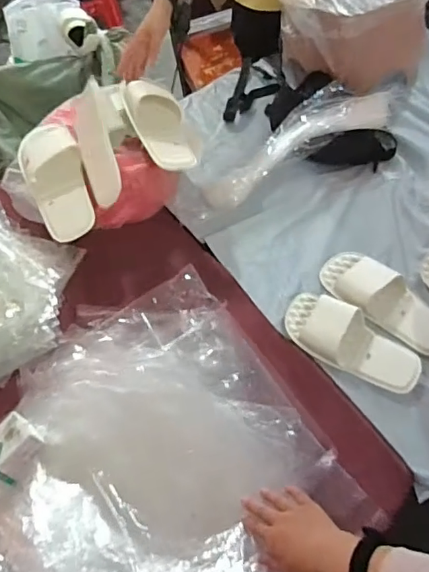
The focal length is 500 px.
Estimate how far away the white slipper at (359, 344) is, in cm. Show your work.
Edges: (286, 309), (420, 376)
Physical span across the line of sight ≈ 24.4 cm
Span in pixels = √((420 − 286)² + (376 − 309)²) = 150 px
Depth = focal length × physical span ÷ span in pixels = 500 × 24.4 ÷ 150 = 81.3 cm
